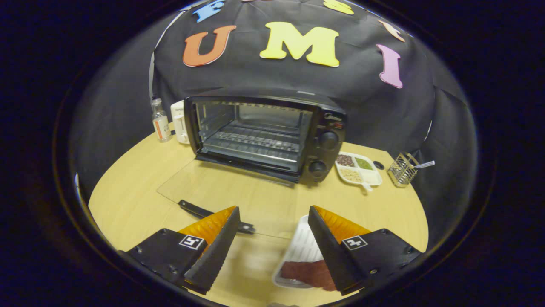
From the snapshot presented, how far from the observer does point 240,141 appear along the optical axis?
365 millimetres

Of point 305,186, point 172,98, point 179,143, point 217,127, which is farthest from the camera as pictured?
point 172,98

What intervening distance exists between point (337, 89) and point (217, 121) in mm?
508

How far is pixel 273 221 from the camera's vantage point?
0.704ft

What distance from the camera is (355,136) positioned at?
1.987 feet

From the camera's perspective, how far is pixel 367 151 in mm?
489

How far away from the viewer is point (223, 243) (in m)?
0.080

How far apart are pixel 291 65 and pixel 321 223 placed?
62.9 cm

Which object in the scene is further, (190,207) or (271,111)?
(271,111)

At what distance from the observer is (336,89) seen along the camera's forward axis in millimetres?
495

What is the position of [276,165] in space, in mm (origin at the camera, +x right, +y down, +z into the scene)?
(-1, 25, 305)

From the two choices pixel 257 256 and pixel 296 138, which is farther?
pixel 296 138

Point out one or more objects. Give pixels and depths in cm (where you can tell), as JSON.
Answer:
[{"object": "small bottle", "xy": [160, 119]}, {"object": "food tray", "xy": [300, 252], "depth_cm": 15.4}, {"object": "pale wooden table", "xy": [127, 204]}, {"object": "toaster oven", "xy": [264, 137], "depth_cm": 40.1}]

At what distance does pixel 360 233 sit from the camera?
7.4cm

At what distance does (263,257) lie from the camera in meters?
0.148

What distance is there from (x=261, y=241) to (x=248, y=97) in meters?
0.277

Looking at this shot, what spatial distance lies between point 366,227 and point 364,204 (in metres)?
0.072

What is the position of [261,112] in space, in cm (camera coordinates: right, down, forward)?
(-5.3, -17.4, 46.7)
